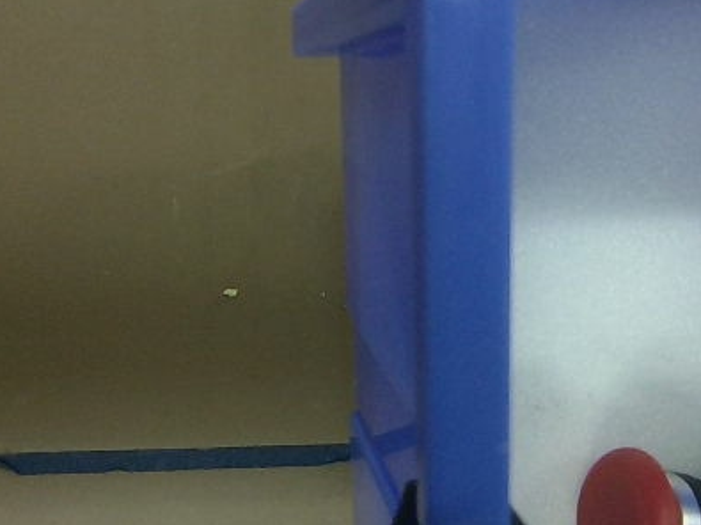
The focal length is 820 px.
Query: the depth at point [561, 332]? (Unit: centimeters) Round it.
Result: ~27 centimeters
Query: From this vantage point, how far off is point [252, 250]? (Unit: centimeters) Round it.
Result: ~35 centimeters
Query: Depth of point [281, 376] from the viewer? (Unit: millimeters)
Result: ~362 millimeters
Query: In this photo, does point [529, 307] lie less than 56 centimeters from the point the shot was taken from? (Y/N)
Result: Y
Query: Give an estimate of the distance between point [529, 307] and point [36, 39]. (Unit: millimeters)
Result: ~216 millimeters
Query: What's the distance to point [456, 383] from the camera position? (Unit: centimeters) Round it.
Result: ~11 centimeters
